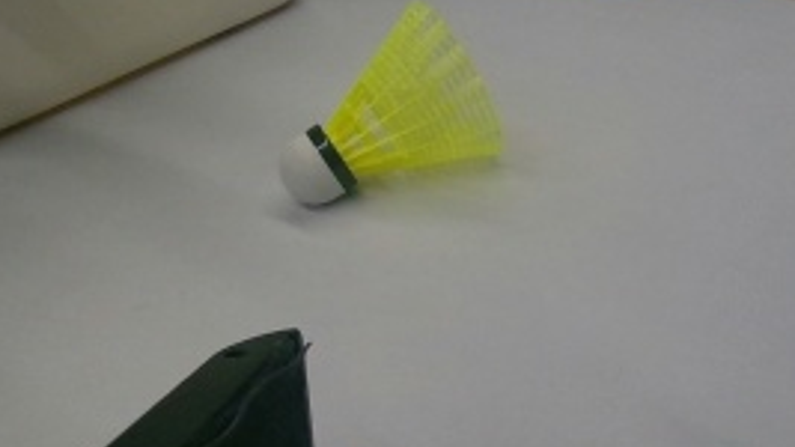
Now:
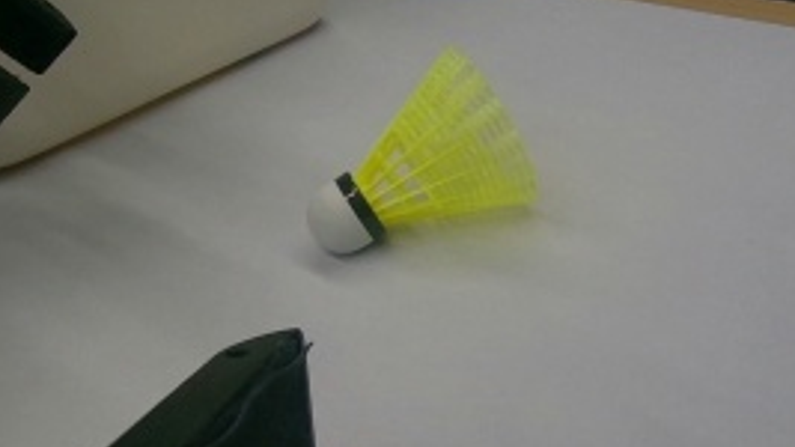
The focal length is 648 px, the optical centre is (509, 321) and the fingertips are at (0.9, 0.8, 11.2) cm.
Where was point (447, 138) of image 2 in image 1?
[413, 86]
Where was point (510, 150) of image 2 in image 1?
[474, 96]
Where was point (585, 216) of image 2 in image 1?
[551, 165]
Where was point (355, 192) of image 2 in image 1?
[326, 143]
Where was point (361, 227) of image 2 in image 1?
[333, 178]
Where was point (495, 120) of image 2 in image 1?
[459, 67]
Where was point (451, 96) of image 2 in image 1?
[416, 45]
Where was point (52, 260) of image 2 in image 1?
[33, 221]
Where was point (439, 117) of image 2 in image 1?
[405, 66]
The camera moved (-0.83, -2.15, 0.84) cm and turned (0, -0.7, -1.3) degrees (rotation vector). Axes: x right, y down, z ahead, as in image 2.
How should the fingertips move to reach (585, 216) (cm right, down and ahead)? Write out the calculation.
Same point in image 1: (551, 165)
Lens distortion: small
Without the rotation = (551, 165) rotated by (0, 0.7, 1.3) degrees = (562, 166)
Shift in y = 166 − 216 = -50 px
Pixels from centre = 166 − 321 = -155 px
Depth = (focal length × move down − pixels from centre × move ahead) / shift = (648 × (-2.15) − (-155) × 0.84) / (-50) = (-1393.2 − (-130.2)) / (-50) = -1263 / (-50) = 25.3 cm
Right of the camera = (x − centre x) × depth / focal length = (585 − 509) × 25.3 / 648 = 3.0 cm
Down from the camera = (y − centre y) × depth / focal length = (216 − 321) × 25.3 / 648 = -4.1 cm
Offset = (right, down, depth) − fingertips = (3.0, -4.1, 25.3) − (0.9, 0.8, 11.2) = (2.1, -4.9, 14.1) cm
Between the fingers? no
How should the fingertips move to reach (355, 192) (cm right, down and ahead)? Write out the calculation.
Same point in image 1: (326, 143)
Lens distortion: small
Without the rotation = (326, 143) rotated by (0, 0.7, 1.3) degrees = (339, 140)
Shift in y = 140 − 192 = -52 px
Pixels from centre = 140 − 321 = -181 px
Depth = (focal length × move down − pixels from centre × move ahead) / shift = (648 × (-2.15) − (-181) × 0.84) / (-52) = (-1393.2 − (-152.04)) / (-52) = -1241.16 / (-52) = 23.9 cm
Right of the camera = (x − centre x) × depth / focal length = (355 − 509) × 23.9 / 648 = -5.7 cm
Down from the camera = (y − centre y) × depth / focal length = (192 − 321) × 23.9 / 648 = -4.8 cm
Offset = (right, down, depth) − fingertips = (-5.7, -4.8, 23.9) − (0.9, 0.8, 11.2) = (-6.6, -5.6, 12.7) cm
Between the fingers? no
